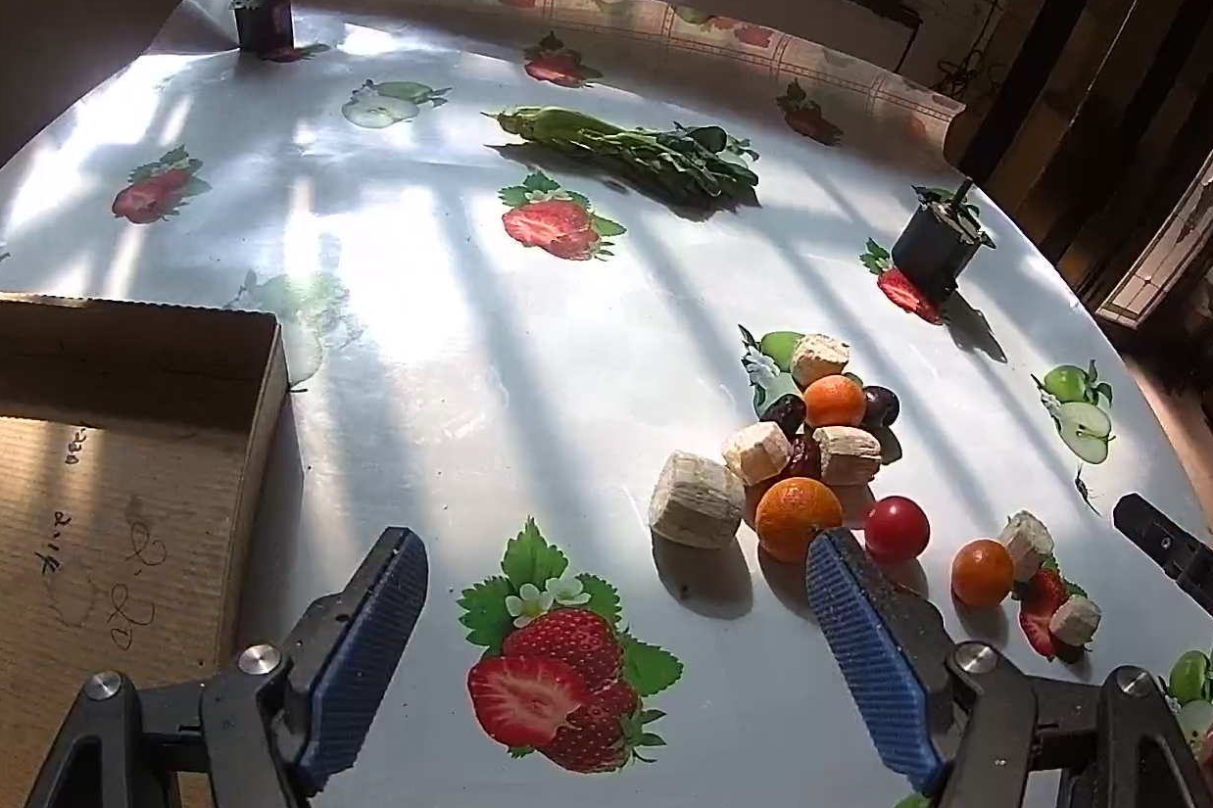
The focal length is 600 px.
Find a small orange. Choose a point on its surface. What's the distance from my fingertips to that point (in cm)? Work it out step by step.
Where the fingertips would meet: pixel (617, 529), depth: about 13.1 cm
Small orange: pixel (797, 509), depth: about 22.7 cm
Forward = object depth - fingertip depth = 22.7 - 13.1 = 9.6 cm
Right of the fingertips: about 7.1 cm
Down from the fingertips: about 2.0 cm
Total distance = sqrt(forward^2 + right^2 + down^2) = sqrt(9.6^2 + 7.1^2 + 2.0^2) = 12.1 cm
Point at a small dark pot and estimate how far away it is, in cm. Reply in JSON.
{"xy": [933, 249], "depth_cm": 40.4}
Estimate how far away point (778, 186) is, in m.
0.465
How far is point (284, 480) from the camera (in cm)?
20.6
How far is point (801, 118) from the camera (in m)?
0.588
